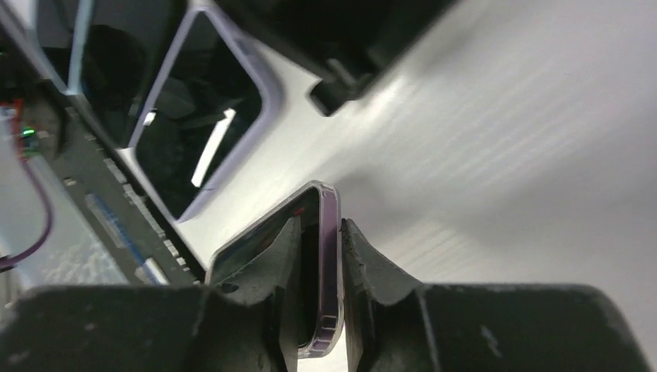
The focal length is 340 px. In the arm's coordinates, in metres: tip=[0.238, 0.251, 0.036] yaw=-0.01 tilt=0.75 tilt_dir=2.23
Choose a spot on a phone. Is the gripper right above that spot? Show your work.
Phone: pixel (313, 203)
Where the gripper would land: (356, 201)
Offset right in the picture ≈ -0.004 m
Offset up in the picture ≈ 0.010 m
Picture right, in the arm's axes = (cos(yaw), sin(yaw)) = (cos(-0.01), sin(-0.01)) = (1.000, -0.010)
Picture up, in the arm's axes = (-sin(yaw), cos(yaw)) = (0.010, 1.000)
Move = offset right × picture right + offset up × picture up = -0.004 × (1.000, -0.010) + 0.010 × (0.010, 1.000) = (-0.004, 0.010) m
Target = tip + move = (0.238, 0.251) + (-0.004, 0.010) = (0.234, 0.261) m
Length of the move = √((-0.004)² + 0.010²) = 0.011 m
Lined up (within 0.02 m)? 0.011 < 0.02, so yes
